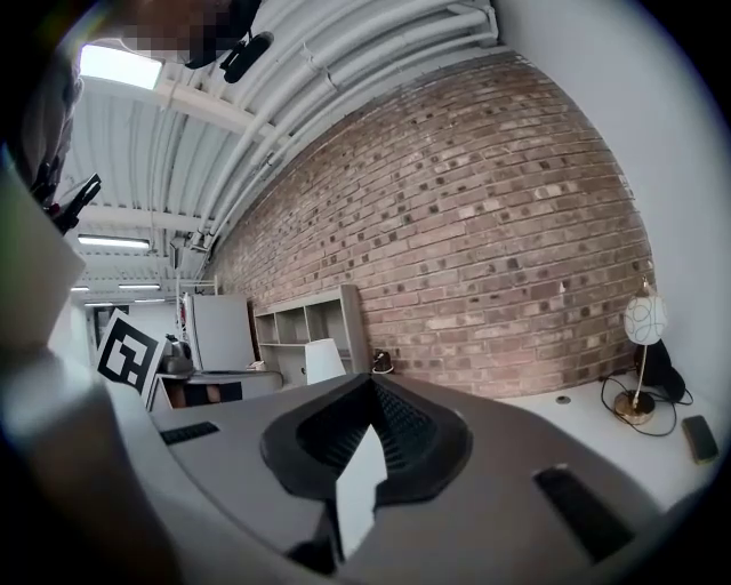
Measured point to point, the surface at column 252, row 352 and the surface at column 348, row 338 are 1.245 meters apart.
The distance between the lens and the surface at column 410, row 351 is 0.727 meters.
In this image, the depth of the surface at column 252, row 352 is roughly 1.377 meters.
As for the surface at column 490, row 355 and the surface at column 249, row 230, the farther away is the surface at column 249, row 230.
The estimated depth of the surface at column 492, row 338 from the camera is 0.560 meters.
The camera's distance to the surface at column 335, row 231 comes out to 0.932 meters.
